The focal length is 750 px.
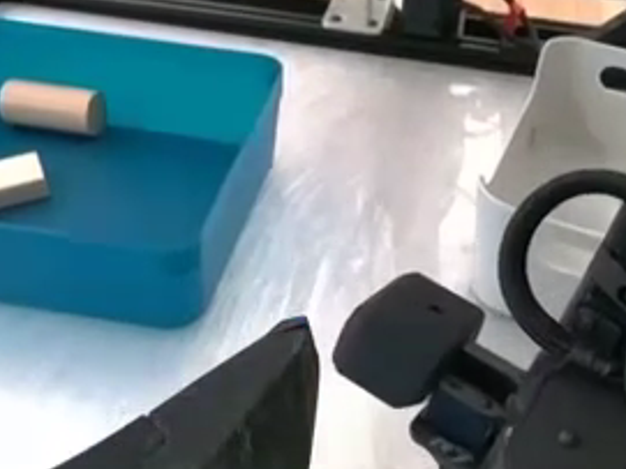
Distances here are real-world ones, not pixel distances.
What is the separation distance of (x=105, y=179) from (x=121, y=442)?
0.440m

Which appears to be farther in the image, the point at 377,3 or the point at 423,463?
the point at 377,3

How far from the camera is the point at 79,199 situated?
1.577ft

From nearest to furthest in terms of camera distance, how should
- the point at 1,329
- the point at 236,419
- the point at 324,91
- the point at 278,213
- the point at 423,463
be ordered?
the point at 236,419, the point at 423,463, the point at 1,329, the point at 278,213, the point at 324,91

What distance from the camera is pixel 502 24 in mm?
620

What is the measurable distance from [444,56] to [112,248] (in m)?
0.351

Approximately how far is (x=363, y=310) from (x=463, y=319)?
38 millimetres

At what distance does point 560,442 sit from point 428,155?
346 mm

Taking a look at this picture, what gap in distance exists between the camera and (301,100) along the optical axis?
56.9 cm

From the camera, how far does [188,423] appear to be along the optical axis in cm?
7.4

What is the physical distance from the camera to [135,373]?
1.281 feet

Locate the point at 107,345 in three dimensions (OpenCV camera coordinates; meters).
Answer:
(-0.104, 0.057, 0.403)

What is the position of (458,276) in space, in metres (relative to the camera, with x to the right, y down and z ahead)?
(0.087, 0.024, 0.435)

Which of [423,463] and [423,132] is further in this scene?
[423,132]

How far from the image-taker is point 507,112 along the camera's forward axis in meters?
0.559

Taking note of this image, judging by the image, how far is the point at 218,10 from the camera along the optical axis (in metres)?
0.642

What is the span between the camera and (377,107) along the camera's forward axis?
1.845 feet

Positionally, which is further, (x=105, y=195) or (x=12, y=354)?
(x=105, y=195)

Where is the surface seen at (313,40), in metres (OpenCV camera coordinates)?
(0.002, -0.162, 0.627)

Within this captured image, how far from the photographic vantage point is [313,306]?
420 mm

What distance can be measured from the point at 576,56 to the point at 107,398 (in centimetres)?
35.9

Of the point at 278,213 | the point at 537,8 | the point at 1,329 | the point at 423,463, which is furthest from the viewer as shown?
the point at 537,8

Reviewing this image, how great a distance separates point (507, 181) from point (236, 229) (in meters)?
0.166
